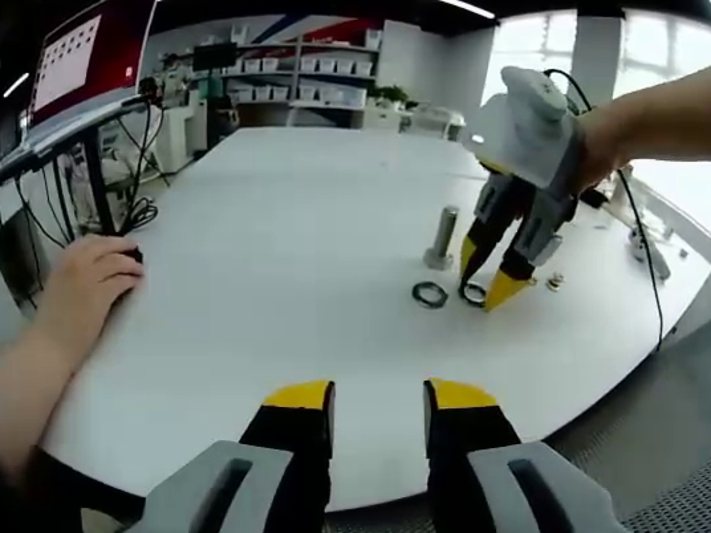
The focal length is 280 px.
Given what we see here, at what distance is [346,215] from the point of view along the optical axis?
0.385 meters

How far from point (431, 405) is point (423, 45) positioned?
551.6cm

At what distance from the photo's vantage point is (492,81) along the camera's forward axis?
9.996 feet

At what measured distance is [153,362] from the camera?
162 mm

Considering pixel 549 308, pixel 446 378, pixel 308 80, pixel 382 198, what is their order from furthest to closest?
pixel 308 80
pixel 382 198
pixel 549 308
pixel 446 378

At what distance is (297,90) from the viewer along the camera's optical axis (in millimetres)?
4047

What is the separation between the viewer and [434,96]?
427.0 centimetres

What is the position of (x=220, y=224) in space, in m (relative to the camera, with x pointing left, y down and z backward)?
(0.176, -0.053, -0.333)

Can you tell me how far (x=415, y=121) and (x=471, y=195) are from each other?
263.3cm

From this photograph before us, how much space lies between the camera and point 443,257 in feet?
0.967

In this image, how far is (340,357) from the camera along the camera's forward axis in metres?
0.195

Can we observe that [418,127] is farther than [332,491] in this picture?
Yes

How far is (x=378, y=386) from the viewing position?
17.7cm

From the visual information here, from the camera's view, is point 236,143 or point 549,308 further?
point 236,143

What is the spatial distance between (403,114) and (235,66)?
3.301 meters

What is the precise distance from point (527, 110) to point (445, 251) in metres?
0.184

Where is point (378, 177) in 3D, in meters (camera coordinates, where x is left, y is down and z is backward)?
(-0.045, -0.180, -0.543)

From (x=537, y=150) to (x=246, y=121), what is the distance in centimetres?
500.2

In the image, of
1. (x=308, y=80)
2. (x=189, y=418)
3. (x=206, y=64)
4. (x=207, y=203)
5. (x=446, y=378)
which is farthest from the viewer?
(x=308, y=80)

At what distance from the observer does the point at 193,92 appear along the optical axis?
2.996 metres

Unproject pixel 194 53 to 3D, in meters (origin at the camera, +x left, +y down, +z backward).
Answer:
(2.110, -2.639, -2.332)

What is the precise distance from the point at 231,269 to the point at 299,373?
0.137 metres

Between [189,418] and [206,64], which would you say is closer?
[189,418]
